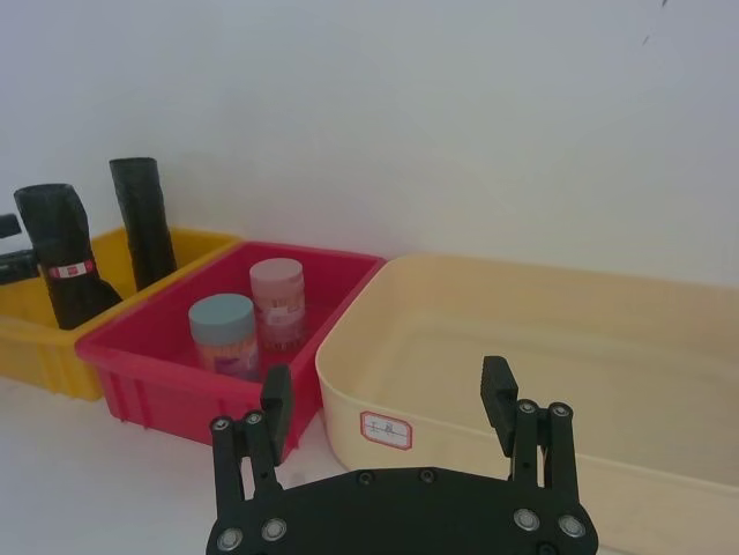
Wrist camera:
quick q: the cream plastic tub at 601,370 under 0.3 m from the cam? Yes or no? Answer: no
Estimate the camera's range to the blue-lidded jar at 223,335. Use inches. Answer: Depth: 13 in.
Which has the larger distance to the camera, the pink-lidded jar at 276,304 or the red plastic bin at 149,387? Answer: The pink-lidded jar.
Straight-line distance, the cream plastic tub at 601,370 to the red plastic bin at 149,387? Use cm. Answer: Roughly 38 cm.
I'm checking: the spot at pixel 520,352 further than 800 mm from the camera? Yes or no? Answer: no
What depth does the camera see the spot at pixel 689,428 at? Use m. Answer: The spot at pixel 689,428 sits about 0.35 m away.
